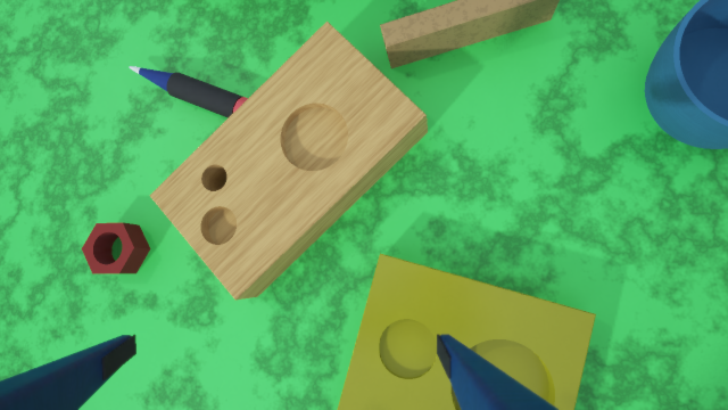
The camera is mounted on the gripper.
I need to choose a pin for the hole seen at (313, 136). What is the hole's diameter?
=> 4.0 cm
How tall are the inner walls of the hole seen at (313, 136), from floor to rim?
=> 0.7 cm
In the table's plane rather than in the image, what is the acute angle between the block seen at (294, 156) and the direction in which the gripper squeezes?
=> 43 deg
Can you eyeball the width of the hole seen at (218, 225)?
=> 2.2 cm
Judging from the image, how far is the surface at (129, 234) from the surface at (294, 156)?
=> 11.9 cm
